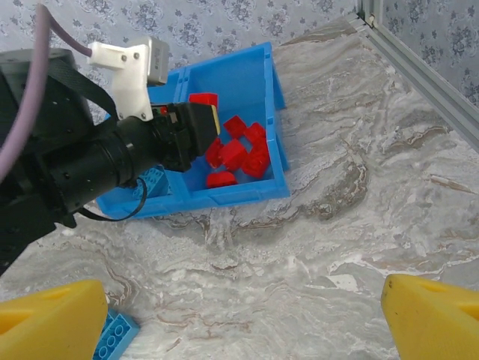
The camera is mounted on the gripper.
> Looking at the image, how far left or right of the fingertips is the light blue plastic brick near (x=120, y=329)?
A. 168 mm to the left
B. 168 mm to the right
A
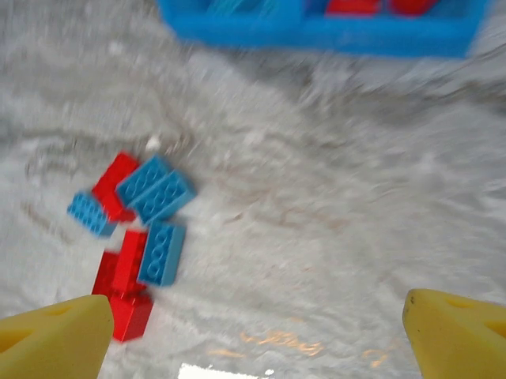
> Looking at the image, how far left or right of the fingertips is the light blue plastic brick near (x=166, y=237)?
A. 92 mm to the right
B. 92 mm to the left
B
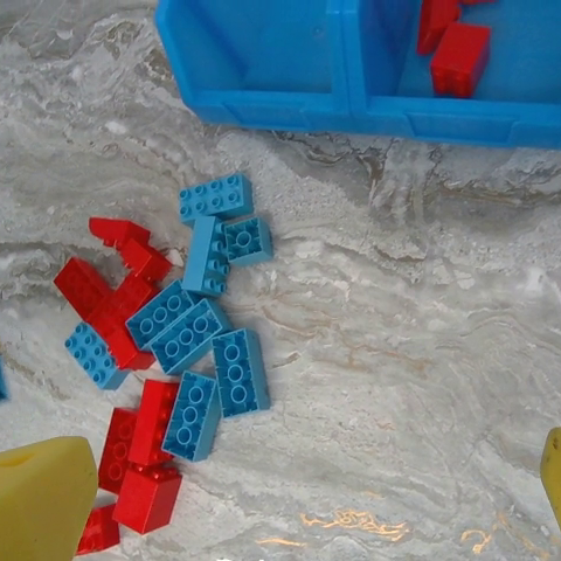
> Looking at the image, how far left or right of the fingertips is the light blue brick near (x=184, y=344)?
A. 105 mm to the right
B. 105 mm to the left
B
